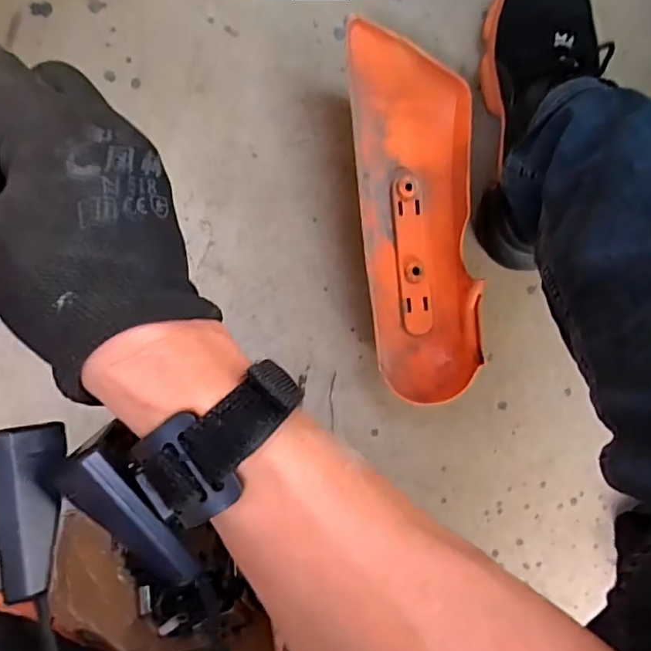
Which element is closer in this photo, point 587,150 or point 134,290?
point 134,290

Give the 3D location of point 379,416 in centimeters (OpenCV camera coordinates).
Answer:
(5.4, 9.1, 55.7)

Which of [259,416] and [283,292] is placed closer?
[259,416]

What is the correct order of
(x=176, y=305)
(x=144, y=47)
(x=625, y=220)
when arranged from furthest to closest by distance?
(x=144, y=47), (x=625, y=220), (x=176, y=305)

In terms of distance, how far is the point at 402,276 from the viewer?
54.5cm

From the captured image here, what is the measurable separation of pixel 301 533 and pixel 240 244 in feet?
1.272

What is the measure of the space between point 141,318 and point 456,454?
1.432ft

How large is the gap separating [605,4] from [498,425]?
0.444 meters

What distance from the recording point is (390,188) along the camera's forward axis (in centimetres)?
54.1

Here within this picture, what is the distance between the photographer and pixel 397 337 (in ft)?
1.804

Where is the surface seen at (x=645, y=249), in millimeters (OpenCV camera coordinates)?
(166, -40, 289)

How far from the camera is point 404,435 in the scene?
1.833 feet

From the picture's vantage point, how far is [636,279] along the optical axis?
0.935ft

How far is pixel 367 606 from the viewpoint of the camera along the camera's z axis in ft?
0.589

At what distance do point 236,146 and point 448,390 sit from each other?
31.0 cm

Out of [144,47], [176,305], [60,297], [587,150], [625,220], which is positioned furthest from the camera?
[144,47]

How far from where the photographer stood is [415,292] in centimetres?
54.8

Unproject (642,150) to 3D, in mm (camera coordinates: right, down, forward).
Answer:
(187, -104, 330)

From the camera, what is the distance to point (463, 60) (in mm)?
551

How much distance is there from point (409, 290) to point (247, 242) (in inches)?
6.50

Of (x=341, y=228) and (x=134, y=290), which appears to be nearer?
(x=134, y=290)

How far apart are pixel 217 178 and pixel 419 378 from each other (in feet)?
0.897

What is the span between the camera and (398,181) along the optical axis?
53.9 cm
